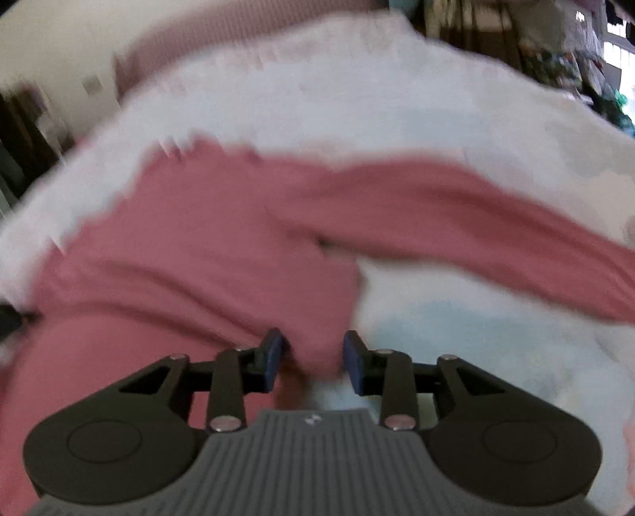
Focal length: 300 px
When the point at (191, 92) and the point at (183, 260) are compared by camera distance, the farther is the point at (191, 92).
The real-world distance between the point at (405, 375) and the point at (167, 238) is approximately 214 mm.
The depth of the point at (370, 293) is 163 mm.
